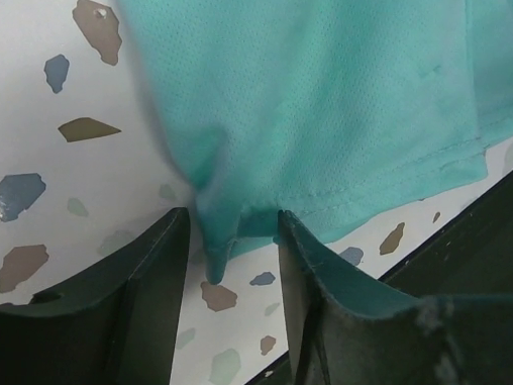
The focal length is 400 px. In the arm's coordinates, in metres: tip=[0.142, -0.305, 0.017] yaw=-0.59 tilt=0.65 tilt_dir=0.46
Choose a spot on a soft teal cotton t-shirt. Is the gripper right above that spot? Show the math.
Soft teal cotton t-shirt: pixel (340, 54)
Spot straight below the gripper: (232, 217)
Offset right in the picture ≈ 0.038 m
Offset up in the picture ≈ 0.059 m
Picture right, in the arm's axes = (cos(yaw), sin(yaw)) = (cos(-0.59), sin(-0.59)) = (0.831, -0.556)
Picture up, in the arm's axes = (-sin(yaw), cos(yaw)) = (0.556, 0.831)
Move = offset right * picture right + offset up * picture up = 0.038 * (0.831, -0.556) + 0.059 * (0.556, 0.831) = (0.064, 0.028) m
Goal = tip + move = (0.142, -0.305) + (0.064, 0.028) = (0.206, -0.277) m
Length of the move = sqrt(0.064^2 + 0.028^2) = 0.070 m
Lined up (within 0.02 m)? 0.070 >= 0.02, so no
